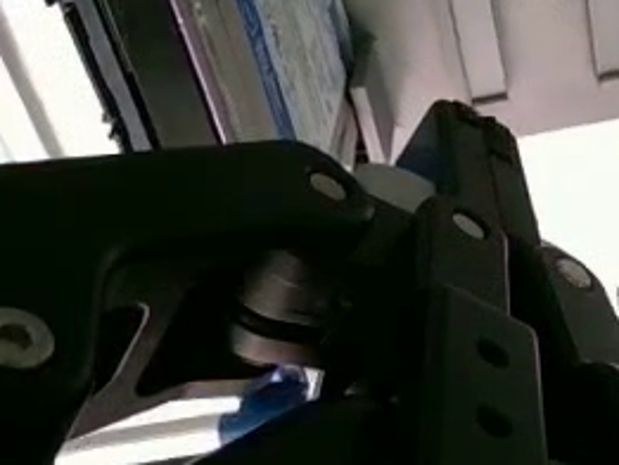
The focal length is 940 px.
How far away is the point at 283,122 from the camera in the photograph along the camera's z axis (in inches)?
8.17

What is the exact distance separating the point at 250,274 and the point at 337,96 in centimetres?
16.9

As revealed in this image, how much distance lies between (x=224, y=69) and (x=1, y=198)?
0.089m

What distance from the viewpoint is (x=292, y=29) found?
23.2cm

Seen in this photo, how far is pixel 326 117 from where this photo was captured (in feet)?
0.825

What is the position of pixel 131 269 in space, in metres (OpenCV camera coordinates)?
(-0.017, 0.004, 0.094)

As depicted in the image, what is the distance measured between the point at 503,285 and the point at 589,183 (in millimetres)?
243

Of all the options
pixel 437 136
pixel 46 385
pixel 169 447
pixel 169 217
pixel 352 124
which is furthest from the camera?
pixel 169 447

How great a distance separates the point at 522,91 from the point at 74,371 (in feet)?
0.852

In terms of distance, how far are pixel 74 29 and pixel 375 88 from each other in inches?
5.93

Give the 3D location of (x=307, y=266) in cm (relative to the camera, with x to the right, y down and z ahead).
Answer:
(0.0, 0.4, 11.0)

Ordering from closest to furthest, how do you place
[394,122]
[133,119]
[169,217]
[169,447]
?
[169,217] < [133,119] < [394,122] < [169,447]

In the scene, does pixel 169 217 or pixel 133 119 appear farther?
pixel 133 119

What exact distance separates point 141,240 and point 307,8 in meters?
0.168

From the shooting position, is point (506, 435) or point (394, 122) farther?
point (394, 122)

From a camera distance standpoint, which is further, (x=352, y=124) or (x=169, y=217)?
(x=352, y=124)

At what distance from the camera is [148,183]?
10.2cm

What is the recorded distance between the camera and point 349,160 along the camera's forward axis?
0.893ft

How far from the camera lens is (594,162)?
334 mm

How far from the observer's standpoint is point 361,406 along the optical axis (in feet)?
0.295

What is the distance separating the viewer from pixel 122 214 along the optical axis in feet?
0.315

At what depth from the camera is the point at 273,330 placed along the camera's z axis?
11.2 centimetres

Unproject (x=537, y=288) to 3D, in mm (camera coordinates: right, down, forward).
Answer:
(30, 7, 120)
